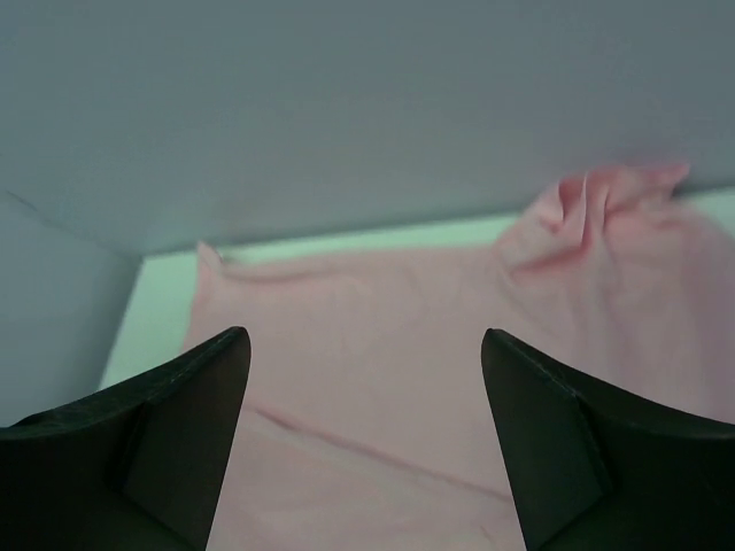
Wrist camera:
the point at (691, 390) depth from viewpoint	10.8 in
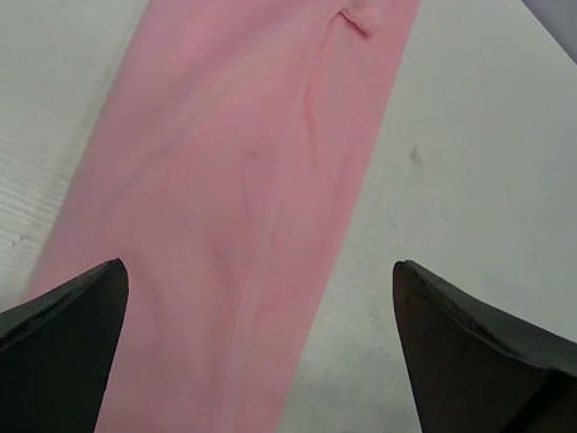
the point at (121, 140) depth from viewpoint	11.7 in
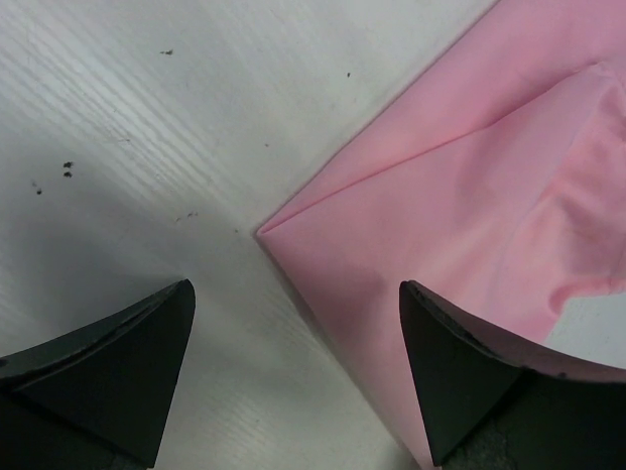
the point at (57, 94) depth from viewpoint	4.8 in
